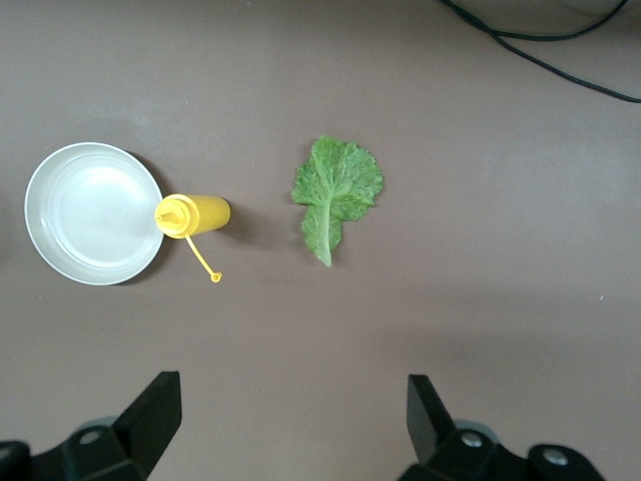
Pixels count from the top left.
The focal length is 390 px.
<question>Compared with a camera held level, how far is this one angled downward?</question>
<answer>83 deg</answer>
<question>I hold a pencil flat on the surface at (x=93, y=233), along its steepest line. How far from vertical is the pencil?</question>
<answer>88 deg</answer>
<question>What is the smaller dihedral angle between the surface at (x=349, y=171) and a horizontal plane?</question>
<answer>12 deg</answer>
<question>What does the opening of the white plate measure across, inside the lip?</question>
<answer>0.18 metres</answer>
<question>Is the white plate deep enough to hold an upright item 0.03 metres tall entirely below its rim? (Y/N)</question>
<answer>N</answer>
